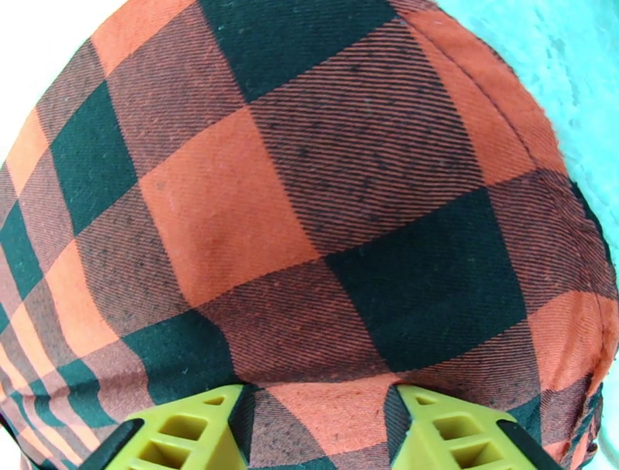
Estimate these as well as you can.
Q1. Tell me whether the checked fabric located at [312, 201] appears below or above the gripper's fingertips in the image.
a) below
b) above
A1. b

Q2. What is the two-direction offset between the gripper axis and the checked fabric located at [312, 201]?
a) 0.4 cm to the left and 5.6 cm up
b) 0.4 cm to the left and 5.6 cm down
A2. a

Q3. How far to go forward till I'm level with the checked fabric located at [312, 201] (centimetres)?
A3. 1.7 cm

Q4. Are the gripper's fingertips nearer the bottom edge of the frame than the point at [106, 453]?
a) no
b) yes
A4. a

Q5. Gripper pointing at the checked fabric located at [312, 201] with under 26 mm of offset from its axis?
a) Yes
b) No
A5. b

